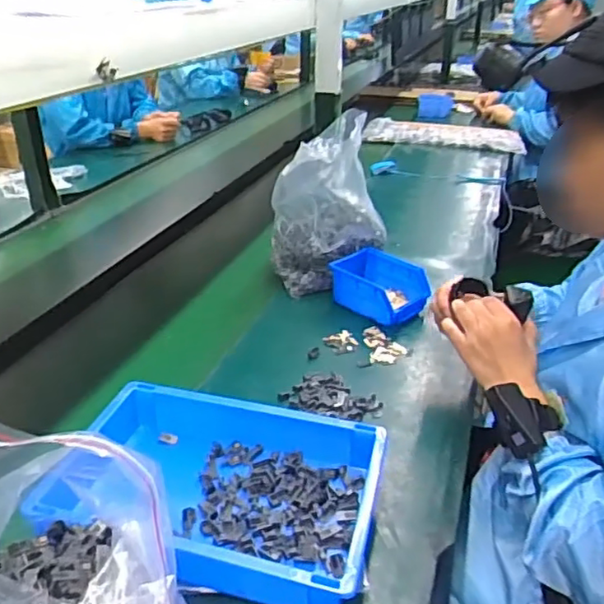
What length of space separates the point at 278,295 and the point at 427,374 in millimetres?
314

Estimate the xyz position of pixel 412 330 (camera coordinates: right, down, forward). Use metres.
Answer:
(0.183, 0.047, 1.019)

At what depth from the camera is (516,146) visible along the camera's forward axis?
6.484 ft

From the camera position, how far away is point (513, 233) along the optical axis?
213.8cm

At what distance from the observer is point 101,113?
2.200 metres

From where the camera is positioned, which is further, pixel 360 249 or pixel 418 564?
pixel 360 249

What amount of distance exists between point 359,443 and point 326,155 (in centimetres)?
57.2

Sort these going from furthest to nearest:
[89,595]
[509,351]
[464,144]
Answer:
[464,144], [509,351], [89,595]

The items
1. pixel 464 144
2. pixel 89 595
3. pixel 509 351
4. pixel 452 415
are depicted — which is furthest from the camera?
pixel 464 144

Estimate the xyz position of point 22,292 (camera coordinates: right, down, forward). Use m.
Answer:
(-0.669, -0.023, 1.479)

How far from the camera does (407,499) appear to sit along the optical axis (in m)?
0.670

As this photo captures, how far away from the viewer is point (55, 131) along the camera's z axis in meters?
2.132

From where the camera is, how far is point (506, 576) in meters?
0.727

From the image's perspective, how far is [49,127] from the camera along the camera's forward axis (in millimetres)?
2147

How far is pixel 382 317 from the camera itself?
0.990 meters

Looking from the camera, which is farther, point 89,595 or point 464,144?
point 464,144

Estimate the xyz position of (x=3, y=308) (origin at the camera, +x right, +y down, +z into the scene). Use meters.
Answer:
(-0.703, 0.015, 1.457)

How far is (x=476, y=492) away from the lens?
2.599 feet

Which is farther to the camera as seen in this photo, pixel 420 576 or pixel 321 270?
pixel 321 270

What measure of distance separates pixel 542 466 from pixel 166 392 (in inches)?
16.37

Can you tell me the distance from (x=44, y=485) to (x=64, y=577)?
0.455ft

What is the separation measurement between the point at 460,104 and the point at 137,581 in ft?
8.144

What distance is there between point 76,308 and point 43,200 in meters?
0.572
